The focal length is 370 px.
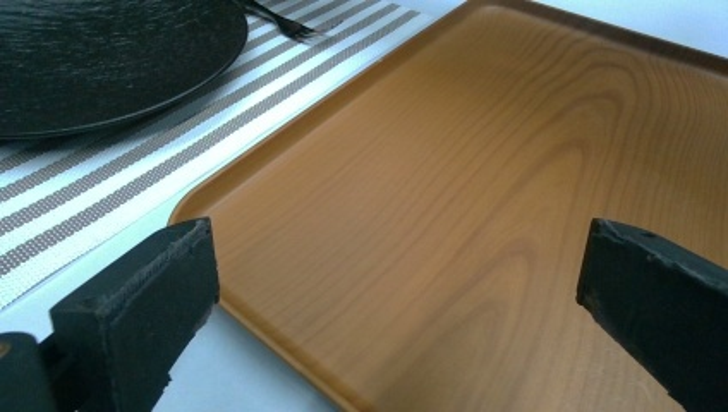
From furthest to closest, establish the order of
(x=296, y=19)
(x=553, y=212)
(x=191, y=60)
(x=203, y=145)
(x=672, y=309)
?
(x=296, y=19) > (x=191, y=60) > (x=203, y=145) > (x=553, y=212) > (x=672, y=309)

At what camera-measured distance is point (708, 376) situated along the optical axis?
2.41 inches

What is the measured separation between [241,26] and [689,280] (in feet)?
0.963

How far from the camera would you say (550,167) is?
222 mm

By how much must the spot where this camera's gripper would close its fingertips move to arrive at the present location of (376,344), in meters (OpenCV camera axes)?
(-0.004, 0.049, 0.038)

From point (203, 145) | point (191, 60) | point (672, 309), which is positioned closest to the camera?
point (672, 309)

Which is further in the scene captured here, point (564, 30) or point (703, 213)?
point (564, 30)

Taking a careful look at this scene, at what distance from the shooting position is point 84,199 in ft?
0.630

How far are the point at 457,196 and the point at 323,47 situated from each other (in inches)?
7.21

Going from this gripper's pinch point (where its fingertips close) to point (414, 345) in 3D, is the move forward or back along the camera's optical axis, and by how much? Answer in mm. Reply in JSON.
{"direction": "forward", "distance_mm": 38}

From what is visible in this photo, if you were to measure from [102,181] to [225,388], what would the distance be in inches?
5.39

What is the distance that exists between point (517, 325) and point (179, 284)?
138 millimetres

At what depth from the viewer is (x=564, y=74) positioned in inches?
11.42

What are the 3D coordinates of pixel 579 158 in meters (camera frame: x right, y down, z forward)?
(0.133, -0.029, 0.228)

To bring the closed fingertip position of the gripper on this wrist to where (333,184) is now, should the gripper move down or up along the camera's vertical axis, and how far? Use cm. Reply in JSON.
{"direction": "up", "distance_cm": 1.9}

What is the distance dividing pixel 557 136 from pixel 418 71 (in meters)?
0.110

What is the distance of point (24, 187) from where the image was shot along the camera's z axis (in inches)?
7.67

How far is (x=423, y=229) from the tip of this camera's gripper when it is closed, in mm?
78

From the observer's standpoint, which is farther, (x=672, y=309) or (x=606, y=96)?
(x=606, y=96)

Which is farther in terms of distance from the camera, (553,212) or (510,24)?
(510,24)

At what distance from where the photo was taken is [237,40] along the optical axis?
0.854ft

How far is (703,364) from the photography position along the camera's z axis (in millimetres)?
62

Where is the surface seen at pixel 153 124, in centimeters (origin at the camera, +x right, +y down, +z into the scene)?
(-13.2, -5.1, 23.2)

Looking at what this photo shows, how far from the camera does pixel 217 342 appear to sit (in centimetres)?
15.0

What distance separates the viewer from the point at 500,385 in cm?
14.3

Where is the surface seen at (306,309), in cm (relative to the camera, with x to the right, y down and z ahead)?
(-2.5, 4.4, 15.9)

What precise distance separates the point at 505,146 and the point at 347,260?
0.419 ft
